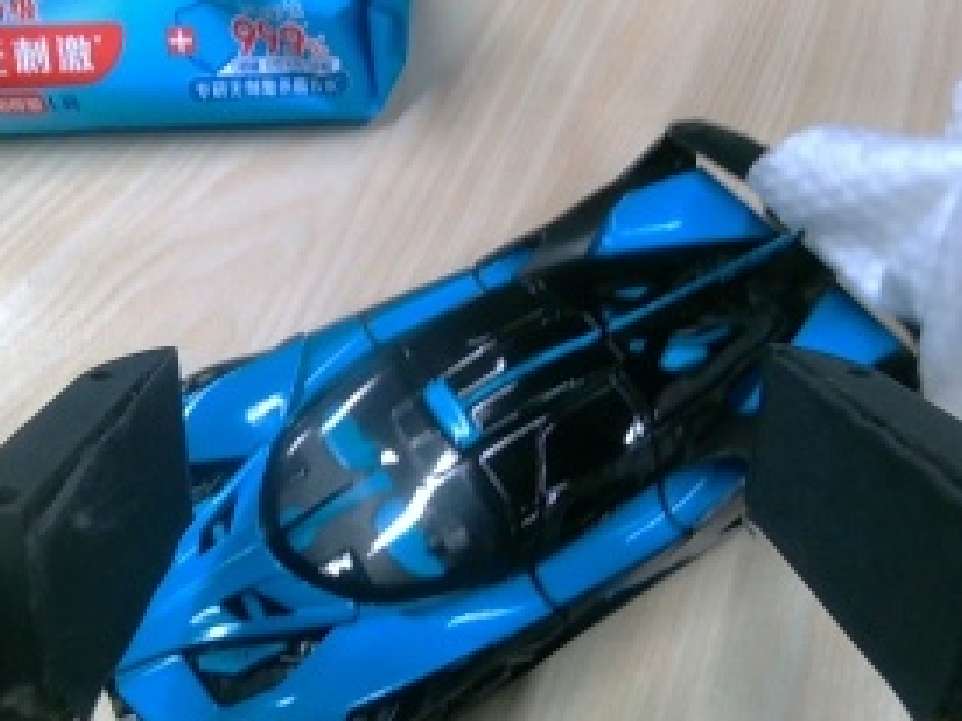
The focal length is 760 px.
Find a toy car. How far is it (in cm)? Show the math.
Position in the image: (470, 456)
Endpoints: (375, 310), (580, 632)
Span in the image = sqrt((580 - 375)^2 + (632 - 310)^2) = 382 px
Actual span ≈ 6.3 cm
Distance from the camera = focal length * actual span / span in the image = 760 * 6.3 / 382 = 12.5 cm
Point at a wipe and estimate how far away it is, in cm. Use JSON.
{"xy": [911, 225], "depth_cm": 12.0}
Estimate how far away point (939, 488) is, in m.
0.061
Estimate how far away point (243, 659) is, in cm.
10.9
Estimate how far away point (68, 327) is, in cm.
16.7
